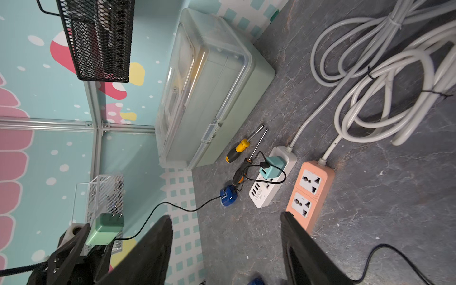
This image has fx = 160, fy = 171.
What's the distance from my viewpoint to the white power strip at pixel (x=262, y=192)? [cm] Maybe 40.5 centimetres.
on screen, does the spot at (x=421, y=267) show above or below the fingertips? The spot at (x=421, y=267) appears below the fingertips in the image.
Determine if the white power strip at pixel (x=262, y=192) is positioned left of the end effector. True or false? False
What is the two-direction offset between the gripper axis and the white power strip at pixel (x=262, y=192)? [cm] It's 9.4 centimetres to the right and 20.8 centimetres down in the gripper's frame.
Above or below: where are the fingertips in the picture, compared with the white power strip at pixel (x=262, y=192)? In the picture, the fingertips are below the white power strip at pixel (x=262, y=192).
